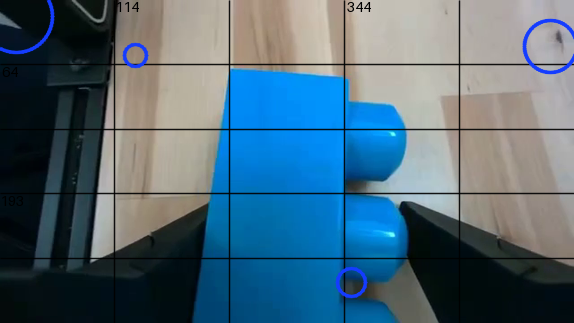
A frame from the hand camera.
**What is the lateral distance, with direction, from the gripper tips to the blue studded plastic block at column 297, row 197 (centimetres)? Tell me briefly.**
Just about 0.8 centimetres to the left.

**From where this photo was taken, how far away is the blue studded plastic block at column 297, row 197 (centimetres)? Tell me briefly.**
8.1 centimetres, roughly.

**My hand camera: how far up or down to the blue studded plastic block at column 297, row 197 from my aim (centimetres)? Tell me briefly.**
Approximately 1.8 centimetres up.

